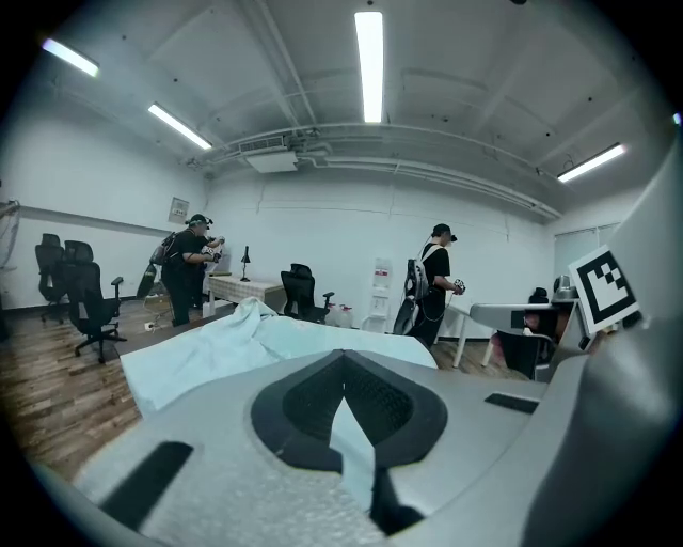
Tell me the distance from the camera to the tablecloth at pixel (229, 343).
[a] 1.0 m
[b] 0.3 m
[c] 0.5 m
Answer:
c
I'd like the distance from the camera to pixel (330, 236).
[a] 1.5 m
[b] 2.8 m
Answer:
b
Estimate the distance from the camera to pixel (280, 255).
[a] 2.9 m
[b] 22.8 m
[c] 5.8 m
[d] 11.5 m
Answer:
a
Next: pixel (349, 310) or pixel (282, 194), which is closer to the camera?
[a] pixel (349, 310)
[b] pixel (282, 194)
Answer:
a
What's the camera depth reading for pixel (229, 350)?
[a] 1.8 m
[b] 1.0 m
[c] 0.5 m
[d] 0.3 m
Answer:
c
